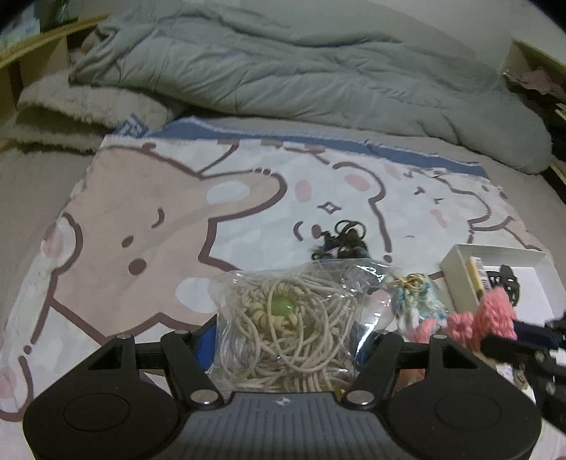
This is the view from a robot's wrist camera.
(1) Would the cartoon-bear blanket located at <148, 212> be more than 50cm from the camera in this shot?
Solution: No
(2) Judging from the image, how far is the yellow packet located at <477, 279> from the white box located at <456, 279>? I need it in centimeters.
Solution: 3.6cm
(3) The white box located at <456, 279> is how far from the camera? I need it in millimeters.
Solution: 313mm
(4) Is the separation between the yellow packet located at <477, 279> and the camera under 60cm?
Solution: Yes
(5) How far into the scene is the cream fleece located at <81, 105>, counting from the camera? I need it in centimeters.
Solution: 36.2cm
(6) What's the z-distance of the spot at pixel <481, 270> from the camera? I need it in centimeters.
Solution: 28.7cm
